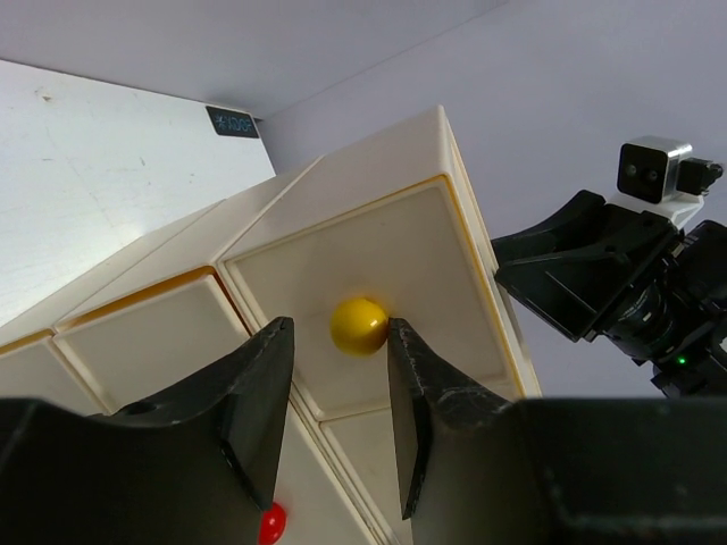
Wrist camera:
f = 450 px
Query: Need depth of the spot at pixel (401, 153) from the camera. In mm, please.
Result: roughly 170 millimetres
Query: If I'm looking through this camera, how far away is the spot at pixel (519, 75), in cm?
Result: roughly 56.5 centimetres
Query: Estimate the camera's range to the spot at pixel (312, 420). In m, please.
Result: roughly 0.172 metres
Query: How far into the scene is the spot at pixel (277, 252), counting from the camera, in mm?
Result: roughly 144 millimetres
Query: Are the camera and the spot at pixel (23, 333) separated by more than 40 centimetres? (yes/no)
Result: no
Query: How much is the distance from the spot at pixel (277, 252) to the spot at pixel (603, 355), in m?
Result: roughly 0.630 metres
